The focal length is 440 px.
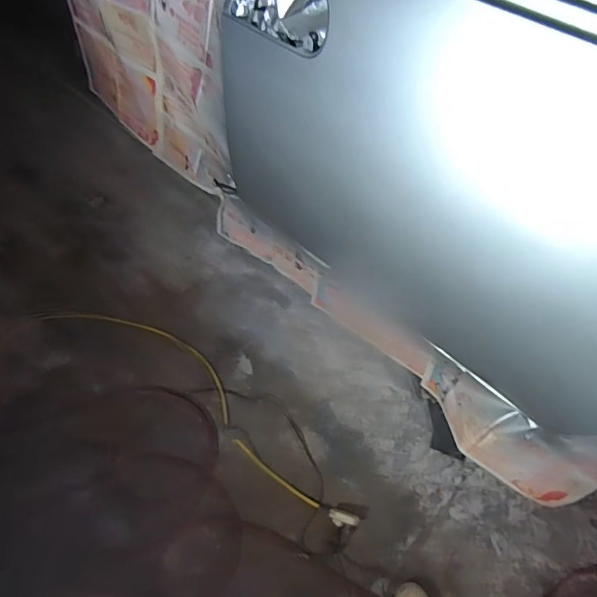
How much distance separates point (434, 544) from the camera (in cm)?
133.8

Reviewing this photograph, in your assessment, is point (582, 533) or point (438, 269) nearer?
point (438, 269)

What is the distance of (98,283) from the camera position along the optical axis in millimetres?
1846

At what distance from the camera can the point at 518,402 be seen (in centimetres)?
121.8

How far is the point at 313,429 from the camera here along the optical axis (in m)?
1.51

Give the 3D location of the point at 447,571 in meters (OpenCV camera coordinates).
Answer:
(0.445, 0.817, 1.304)

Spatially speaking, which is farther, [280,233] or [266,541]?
[280,233]

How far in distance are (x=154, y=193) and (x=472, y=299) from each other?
166.4 cm

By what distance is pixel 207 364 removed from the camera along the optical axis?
1.63 metres

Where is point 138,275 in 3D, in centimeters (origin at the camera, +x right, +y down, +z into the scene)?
(-68.8, -9.9, 187.6)

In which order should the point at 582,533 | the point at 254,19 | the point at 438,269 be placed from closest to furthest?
the point at 254,19 < the point at 438,269 < the point at 582,533

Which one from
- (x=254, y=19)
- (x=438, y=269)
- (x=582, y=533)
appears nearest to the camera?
(x=254, y=19)

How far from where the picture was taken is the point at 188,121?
1701mm

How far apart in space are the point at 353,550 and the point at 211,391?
2.260 ft

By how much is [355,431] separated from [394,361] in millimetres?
309

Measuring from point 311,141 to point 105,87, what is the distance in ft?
4.24

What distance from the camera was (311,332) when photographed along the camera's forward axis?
1713mm

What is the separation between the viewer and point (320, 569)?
1.28 meters

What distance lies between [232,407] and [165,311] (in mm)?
500

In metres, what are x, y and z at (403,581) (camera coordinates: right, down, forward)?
(0.310, 0.839, 1.294)

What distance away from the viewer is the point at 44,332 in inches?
68.42

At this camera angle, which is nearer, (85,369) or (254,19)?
(254,19)

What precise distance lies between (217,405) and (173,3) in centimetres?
132.9
